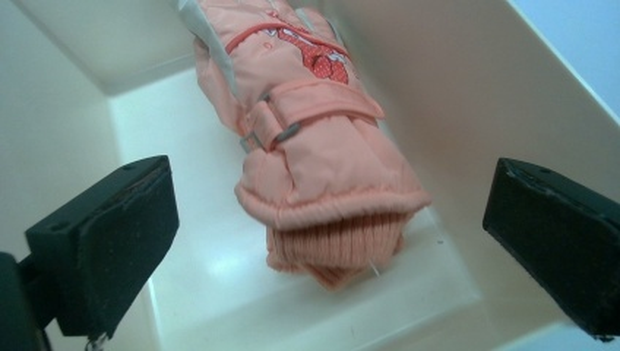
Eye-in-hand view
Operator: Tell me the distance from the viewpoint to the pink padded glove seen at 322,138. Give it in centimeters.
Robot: 13.9 centimeters
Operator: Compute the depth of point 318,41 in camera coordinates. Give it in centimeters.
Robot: 17.2 centimeters
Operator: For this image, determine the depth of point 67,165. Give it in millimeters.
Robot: 200 millimeters
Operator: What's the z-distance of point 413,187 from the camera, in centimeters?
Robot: 14.6 centimeters
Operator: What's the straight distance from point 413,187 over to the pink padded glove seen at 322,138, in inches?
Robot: 1.9 inches
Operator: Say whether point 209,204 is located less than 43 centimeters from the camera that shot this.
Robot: Yes
